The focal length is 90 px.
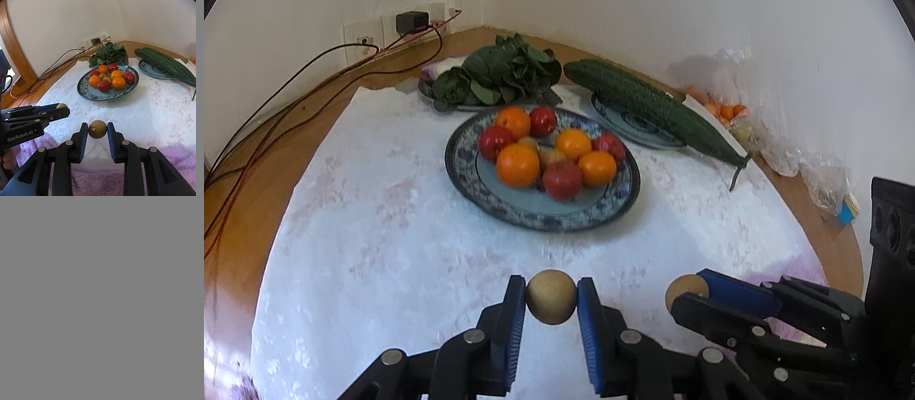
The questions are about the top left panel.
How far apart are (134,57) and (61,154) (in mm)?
432

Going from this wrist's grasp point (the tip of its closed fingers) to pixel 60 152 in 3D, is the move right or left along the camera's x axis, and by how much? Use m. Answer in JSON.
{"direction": "left", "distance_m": 0.032}

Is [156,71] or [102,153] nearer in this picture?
[102,153]

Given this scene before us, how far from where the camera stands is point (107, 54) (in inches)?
12.48

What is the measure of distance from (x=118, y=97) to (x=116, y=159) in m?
0.142

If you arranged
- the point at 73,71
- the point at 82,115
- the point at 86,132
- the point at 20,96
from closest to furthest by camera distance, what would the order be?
the point at 86,132, the point at 82,115, the point at 73,71, the point at 20,96

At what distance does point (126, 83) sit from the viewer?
23.3 cm

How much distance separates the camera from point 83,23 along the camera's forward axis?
0.487 meters

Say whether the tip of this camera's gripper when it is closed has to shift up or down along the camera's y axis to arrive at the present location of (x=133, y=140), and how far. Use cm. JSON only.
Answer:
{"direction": "down", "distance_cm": 3.0}

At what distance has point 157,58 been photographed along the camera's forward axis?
21.6cm

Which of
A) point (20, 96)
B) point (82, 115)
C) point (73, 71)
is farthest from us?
point (20, 96)

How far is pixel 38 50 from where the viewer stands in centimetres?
45.6

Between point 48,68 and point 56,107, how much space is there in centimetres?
52.1

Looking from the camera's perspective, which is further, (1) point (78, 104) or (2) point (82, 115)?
(1) point (78, 104)

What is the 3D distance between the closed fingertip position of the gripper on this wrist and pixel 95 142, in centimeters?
4.7

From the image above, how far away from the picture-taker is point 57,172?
4.2cm

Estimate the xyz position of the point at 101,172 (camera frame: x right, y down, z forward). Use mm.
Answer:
(6, 115, 109)

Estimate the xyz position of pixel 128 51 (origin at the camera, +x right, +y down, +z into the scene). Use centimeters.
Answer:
(16.5, -25.9, 44.8)

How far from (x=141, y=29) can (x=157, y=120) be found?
631 mm

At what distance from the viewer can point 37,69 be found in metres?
0.518

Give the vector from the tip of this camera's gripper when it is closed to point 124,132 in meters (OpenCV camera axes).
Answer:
(0.046, 0.020, 0.025)

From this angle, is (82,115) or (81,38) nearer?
(82,115)

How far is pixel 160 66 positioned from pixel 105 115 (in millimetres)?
210

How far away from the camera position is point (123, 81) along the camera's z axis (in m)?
0.209

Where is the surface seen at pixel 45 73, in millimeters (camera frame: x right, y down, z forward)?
(-367, -173, 560)

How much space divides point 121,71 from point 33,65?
22.40 inches

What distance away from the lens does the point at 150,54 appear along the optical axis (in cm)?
24.0
